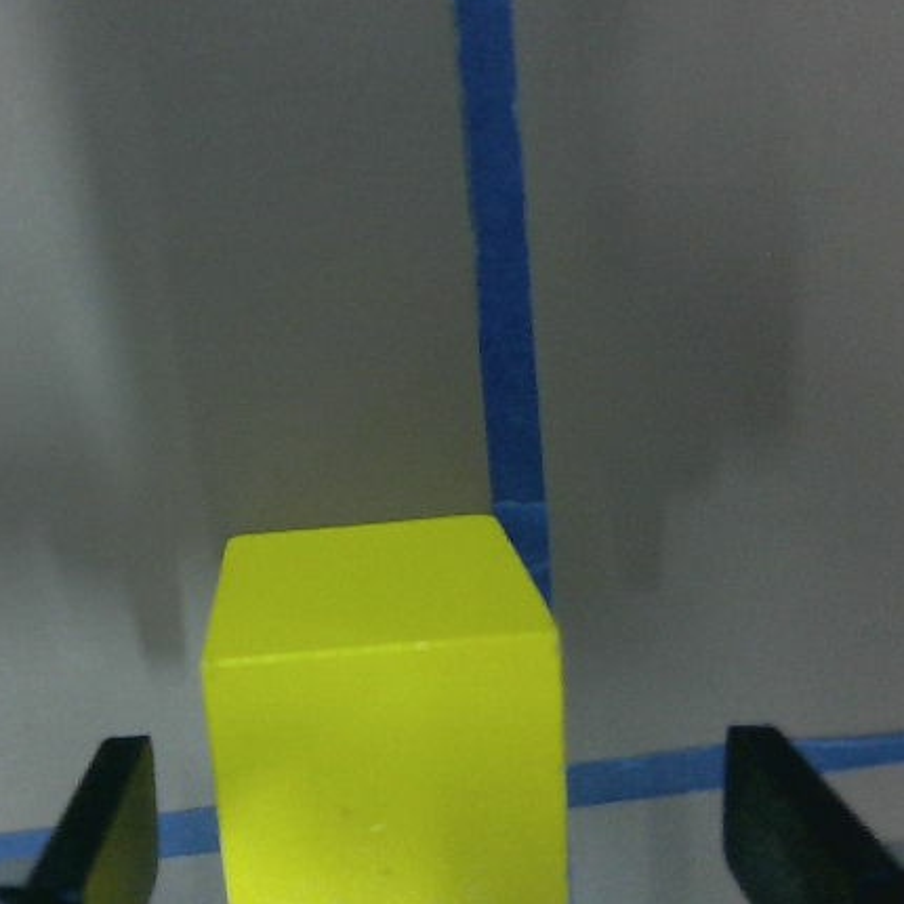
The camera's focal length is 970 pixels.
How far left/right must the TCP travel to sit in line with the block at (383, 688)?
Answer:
Left 0.9 centimetres.
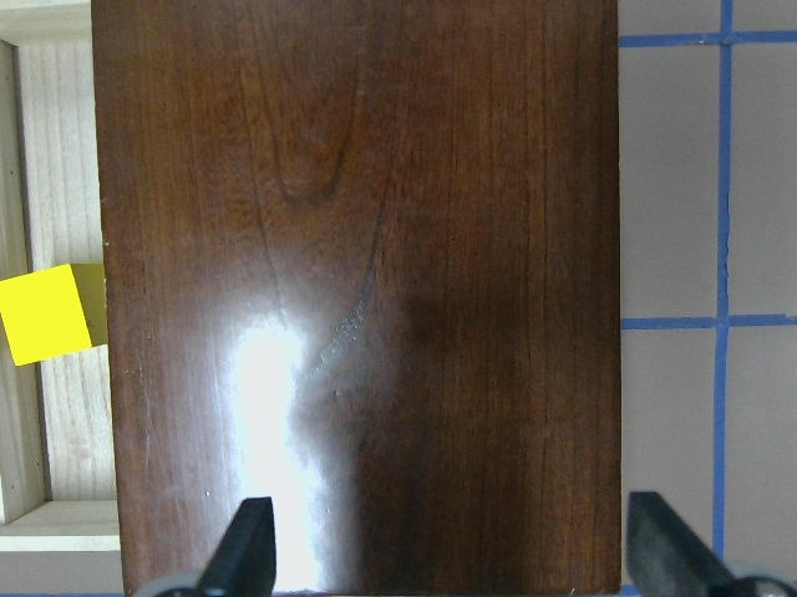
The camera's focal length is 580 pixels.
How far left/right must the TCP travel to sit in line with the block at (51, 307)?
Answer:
Left 21.6 centimetres.
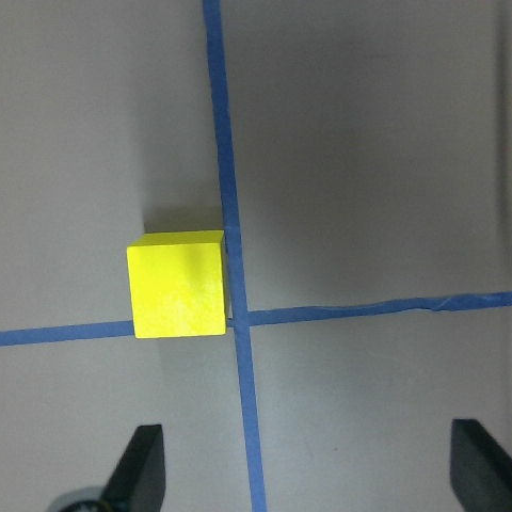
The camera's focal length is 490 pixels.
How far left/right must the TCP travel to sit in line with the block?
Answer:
Left 6.1 centimetres.
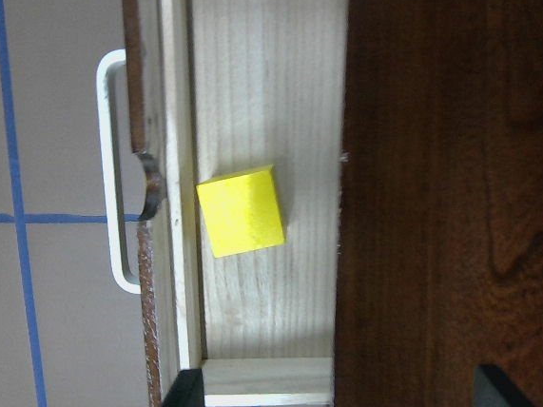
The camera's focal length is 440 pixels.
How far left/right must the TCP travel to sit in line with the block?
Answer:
Left 5.3 centimetres.
